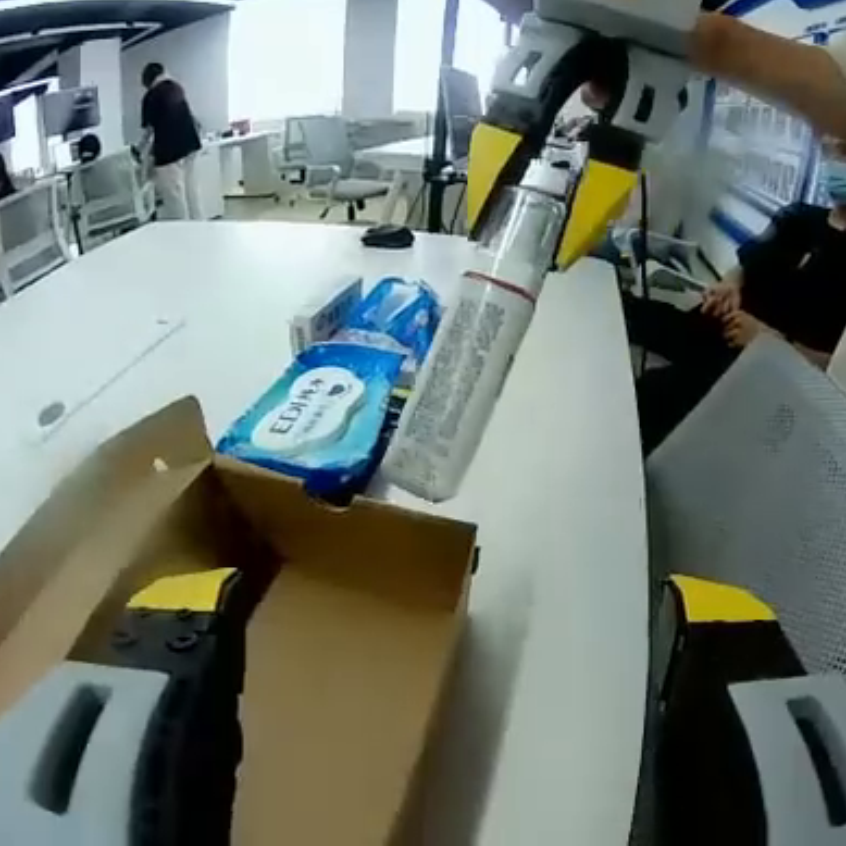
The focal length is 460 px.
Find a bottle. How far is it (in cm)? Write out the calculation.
Pixel: (473, 357)
Edges: (411, 494), (542, 193)
Apparent size = √((542 - 411)² + (494 - 193)²) = 328 px
Actual size ≈ 12.1 cm
Distance = focal length × actual size / apparent size = 460 × 12.1 / 328 = 17.0 cm
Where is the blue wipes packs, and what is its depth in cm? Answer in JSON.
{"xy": [314, 412], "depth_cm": 34.1}
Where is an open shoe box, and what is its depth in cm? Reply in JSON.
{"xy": [336, 653], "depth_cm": 22.2}
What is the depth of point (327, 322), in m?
0.46
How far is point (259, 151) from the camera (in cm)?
382.4
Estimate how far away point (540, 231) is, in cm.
16.2
